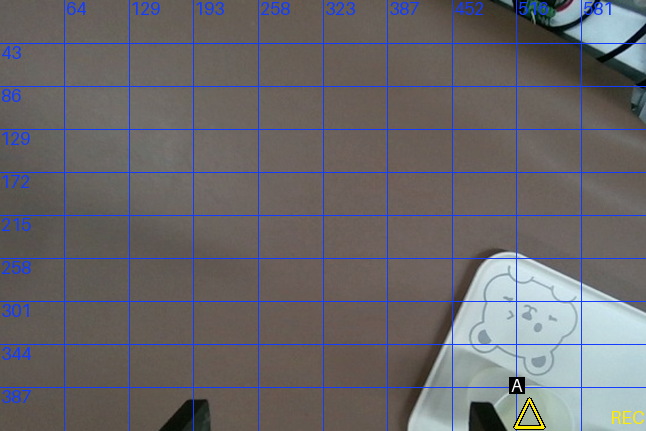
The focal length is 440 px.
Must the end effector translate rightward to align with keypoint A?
Yes.
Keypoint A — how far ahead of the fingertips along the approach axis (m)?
Something like 0.237 metres.
